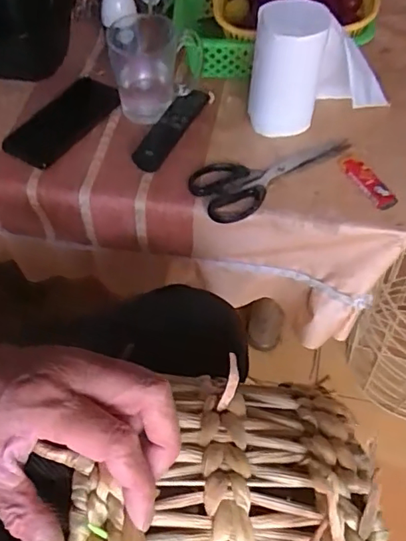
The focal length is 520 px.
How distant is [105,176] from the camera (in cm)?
62.8

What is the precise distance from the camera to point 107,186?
61.5 centimetres

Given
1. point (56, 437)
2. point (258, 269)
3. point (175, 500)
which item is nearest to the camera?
point (56, 437)

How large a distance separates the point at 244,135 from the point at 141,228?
0.176m

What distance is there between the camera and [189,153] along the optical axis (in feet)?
2.087

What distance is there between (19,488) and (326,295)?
462mm

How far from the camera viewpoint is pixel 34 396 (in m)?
0.246

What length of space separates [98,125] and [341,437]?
1.673ft

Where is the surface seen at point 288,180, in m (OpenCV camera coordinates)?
(0.094, -0.098, 0.608)

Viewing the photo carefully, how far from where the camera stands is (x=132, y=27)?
722mm

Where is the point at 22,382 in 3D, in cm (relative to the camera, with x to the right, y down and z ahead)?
(-9.2, 5.7, 25.2)

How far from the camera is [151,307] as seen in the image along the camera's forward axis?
1.629 ft

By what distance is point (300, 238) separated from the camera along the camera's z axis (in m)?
0.599

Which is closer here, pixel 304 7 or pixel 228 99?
pixel 304 7

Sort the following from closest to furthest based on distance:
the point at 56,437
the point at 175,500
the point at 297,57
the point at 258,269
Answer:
the point at 56,437 → the point at 175,500 → the point at 297,57 → the point at 258,269

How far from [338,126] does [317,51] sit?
0.123 meters

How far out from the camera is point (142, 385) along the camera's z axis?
0.847ft

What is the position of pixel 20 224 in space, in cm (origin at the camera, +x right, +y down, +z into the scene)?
(-23.9, -5.9, 67.0)

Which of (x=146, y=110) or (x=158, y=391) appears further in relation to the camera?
(x=146, y=110)

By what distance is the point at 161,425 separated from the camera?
25.7 cm

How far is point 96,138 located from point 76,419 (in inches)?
19.37

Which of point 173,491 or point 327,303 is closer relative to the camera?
point 173,491

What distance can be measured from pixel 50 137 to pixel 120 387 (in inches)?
18.98
